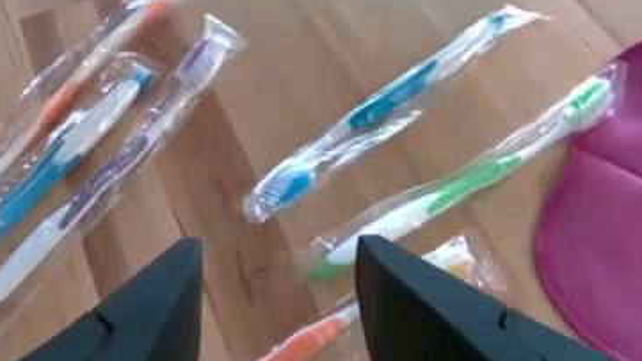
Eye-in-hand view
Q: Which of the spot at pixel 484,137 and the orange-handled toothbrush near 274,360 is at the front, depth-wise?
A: Should be the orange-handled toothbrush near 274,360.
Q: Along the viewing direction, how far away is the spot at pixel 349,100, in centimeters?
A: Roughly 31.1 centimeters from the viewpoint.
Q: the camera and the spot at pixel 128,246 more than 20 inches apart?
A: No.
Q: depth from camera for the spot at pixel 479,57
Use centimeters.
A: Somewhere near 33.4 centimeters.
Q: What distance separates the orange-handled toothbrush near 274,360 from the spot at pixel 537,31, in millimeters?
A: Just about 241 millimeters.
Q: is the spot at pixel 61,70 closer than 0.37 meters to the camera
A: Yes.
